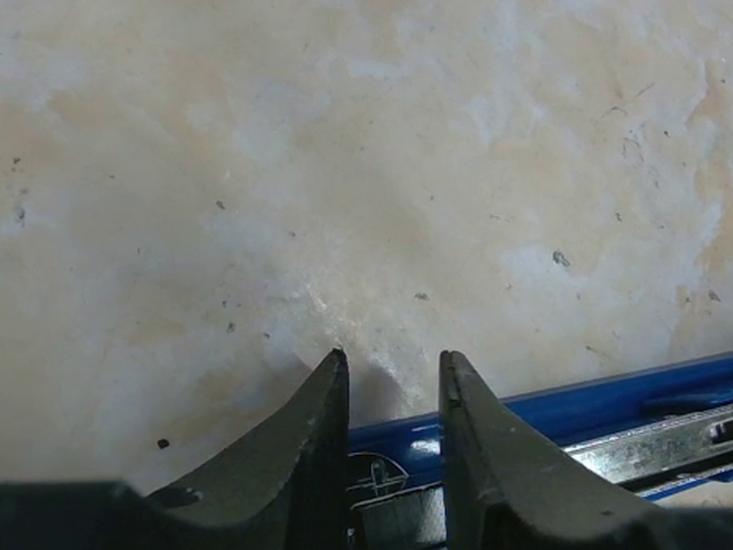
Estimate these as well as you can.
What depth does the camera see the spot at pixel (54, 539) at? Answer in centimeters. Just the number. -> 3.3
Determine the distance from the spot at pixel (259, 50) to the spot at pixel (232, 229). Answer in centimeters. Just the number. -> 4.7
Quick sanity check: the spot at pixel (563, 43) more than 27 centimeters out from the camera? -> no
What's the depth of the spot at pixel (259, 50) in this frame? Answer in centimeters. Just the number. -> 17.0
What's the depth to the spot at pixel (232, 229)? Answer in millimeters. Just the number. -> 160
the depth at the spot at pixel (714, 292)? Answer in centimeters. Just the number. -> 20.5
